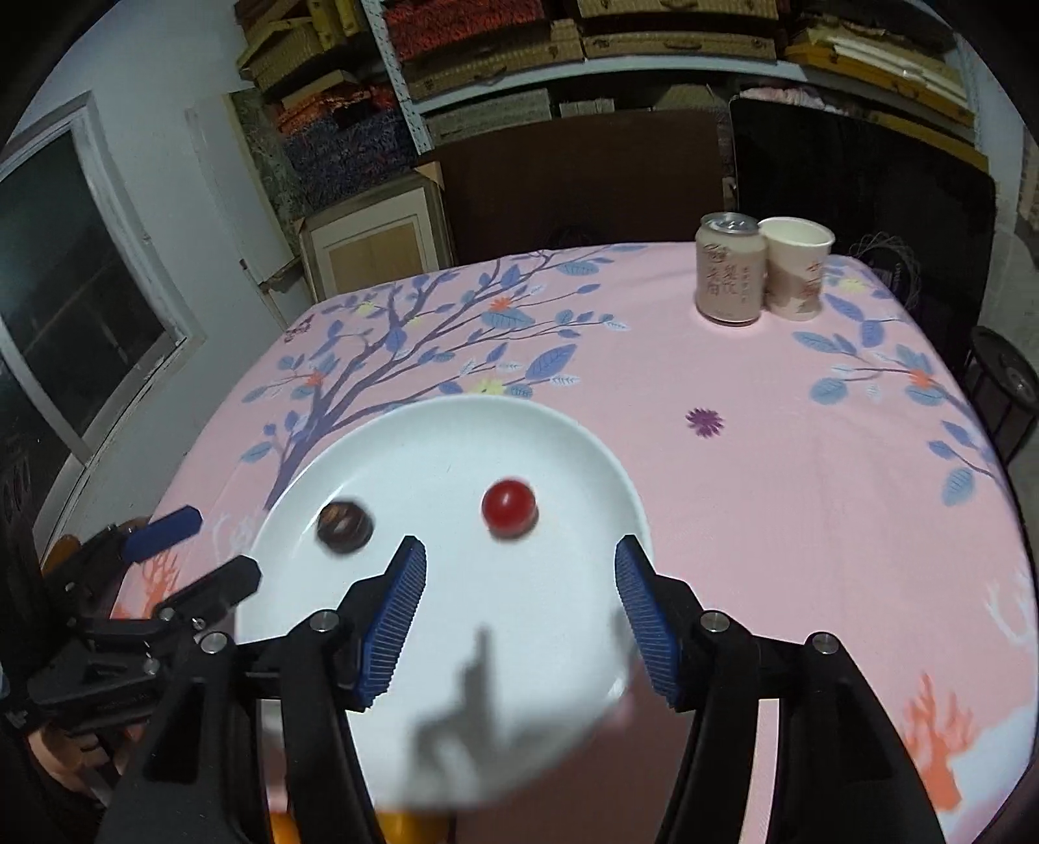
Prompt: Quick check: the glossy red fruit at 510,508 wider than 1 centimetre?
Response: Yes

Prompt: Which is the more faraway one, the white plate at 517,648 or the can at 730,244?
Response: The can

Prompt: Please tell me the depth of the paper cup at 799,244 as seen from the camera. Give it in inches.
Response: 9.6 inches

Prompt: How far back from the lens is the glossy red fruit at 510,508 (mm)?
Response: 212 millimetres

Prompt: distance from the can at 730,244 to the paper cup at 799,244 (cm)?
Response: 6.4 centimetres

